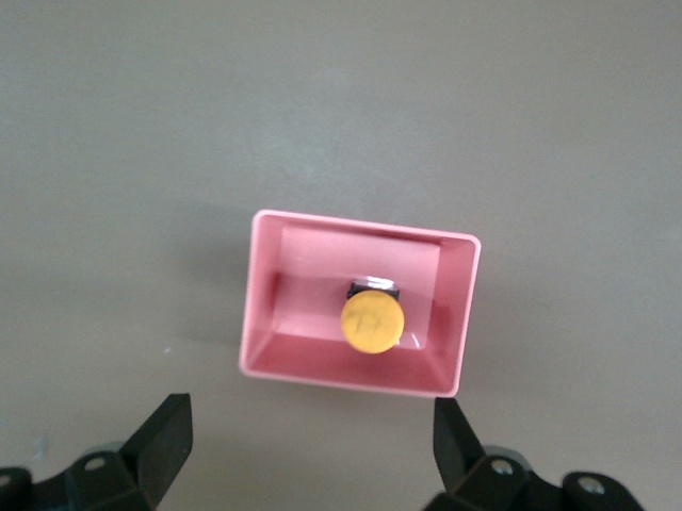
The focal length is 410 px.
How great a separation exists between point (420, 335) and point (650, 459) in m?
0.23

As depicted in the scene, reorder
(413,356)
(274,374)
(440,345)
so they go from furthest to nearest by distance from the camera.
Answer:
(413,356)
(440,345)
(274,374)

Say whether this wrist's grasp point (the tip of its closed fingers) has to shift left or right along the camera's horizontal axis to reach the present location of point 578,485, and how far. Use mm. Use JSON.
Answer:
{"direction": "right", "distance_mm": 66}

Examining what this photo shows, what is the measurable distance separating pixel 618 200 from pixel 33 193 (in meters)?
0.46

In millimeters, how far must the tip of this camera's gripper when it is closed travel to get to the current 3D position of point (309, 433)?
204

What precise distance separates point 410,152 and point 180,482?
0.34 metres

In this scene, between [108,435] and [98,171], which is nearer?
[98,171]

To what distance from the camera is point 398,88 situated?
1.035 feet

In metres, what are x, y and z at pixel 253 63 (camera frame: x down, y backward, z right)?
(-0.148, -0.313, -0.069)

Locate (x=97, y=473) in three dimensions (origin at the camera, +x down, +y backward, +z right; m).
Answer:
(0.054, -0.102, -0.061)

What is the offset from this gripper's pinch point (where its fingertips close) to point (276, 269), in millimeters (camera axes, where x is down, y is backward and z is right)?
(-50, -158, -42)

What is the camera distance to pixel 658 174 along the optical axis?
0.32m

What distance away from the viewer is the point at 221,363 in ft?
1.11

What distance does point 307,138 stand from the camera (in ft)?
1.05

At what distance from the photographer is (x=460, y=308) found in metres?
0.28

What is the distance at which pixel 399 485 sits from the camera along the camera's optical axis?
352mm

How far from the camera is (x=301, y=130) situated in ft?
1.04

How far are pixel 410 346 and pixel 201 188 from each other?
0.689 ft

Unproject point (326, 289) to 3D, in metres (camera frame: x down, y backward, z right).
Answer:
(0.026, -0.332, -0.014)

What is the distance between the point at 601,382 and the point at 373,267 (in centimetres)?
21.6

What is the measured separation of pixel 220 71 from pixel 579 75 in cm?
27.6

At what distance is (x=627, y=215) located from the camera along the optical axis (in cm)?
32.7

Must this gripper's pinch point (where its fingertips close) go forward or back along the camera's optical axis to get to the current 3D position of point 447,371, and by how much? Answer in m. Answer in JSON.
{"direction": "forward", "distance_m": 0.123}

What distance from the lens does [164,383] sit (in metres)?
0.34

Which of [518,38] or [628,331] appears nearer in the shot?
[518,38]

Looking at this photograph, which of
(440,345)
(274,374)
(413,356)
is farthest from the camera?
(413,356)
